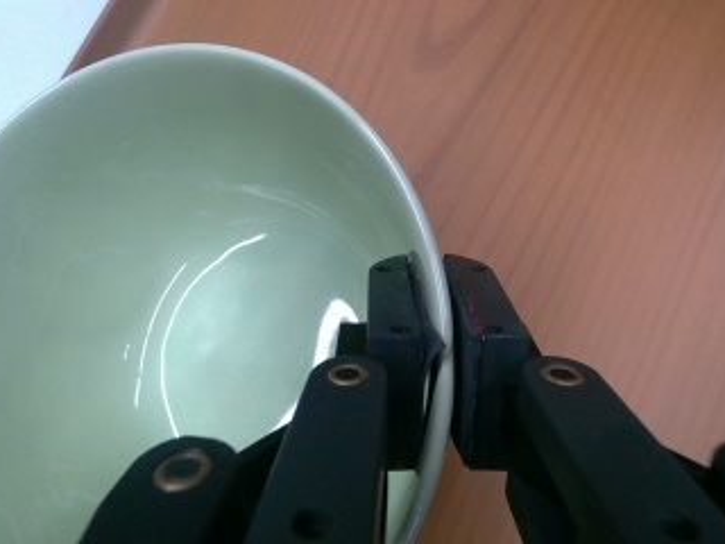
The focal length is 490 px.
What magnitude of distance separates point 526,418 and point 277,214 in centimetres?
10.7

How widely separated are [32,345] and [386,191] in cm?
11.1

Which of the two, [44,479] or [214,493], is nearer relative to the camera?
[214,493]

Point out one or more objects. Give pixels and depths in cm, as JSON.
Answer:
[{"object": "green bowl", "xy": [159, 284], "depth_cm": 16.3}]

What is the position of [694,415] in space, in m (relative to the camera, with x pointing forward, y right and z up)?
(0.135, 0.094, -0.041)

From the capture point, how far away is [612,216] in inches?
5.93

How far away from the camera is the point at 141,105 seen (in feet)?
0.383

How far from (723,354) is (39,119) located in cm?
18.6

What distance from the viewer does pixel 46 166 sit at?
0.122 meters

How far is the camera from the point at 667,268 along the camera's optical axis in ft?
0.473

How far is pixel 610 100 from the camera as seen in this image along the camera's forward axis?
15.8 centimetres

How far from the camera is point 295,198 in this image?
0.481ft

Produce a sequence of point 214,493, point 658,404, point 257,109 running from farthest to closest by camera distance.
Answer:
point 658,404, point 257,109, point 214,493

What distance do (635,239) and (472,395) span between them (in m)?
0.101

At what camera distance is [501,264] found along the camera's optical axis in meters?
0.154

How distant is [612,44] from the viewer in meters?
0.162

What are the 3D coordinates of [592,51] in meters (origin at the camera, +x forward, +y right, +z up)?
(0.163, 0.078, 0.075)

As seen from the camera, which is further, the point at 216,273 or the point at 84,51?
the point at 84,51
